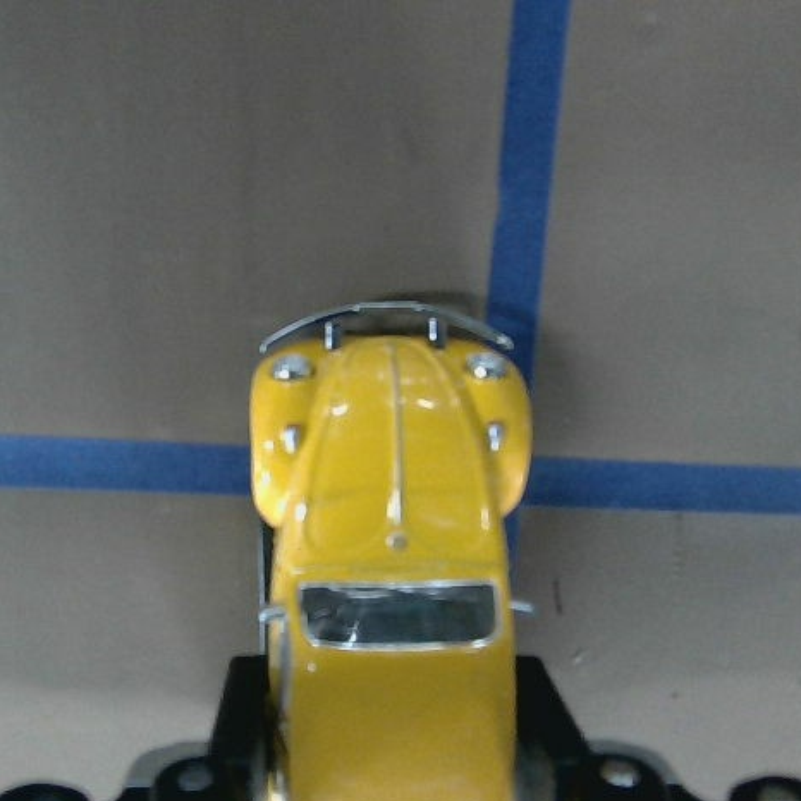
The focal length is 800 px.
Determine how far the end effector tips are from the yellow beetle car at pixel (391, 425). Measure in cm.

6.4 cm

